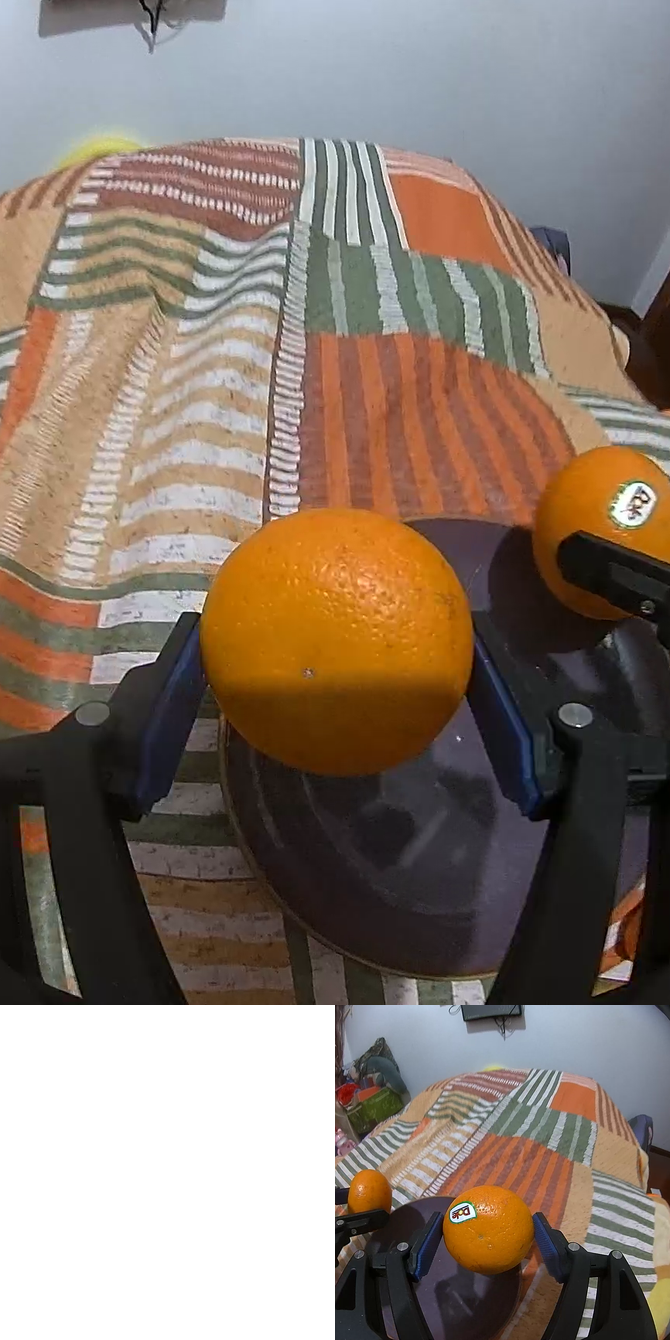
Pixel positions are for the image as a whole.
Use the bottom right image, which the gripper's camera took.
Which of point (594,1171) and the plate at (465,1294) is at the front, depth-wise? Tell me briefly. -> Going with the plate at (465,1294).
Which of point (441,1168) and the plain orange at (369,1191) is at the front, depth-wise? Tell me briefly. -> Going with the plain orange at (369,1191).
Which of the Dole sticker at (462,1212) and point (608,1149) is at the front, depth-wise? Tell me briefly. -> Going with the Dole sticker at (462,1212).
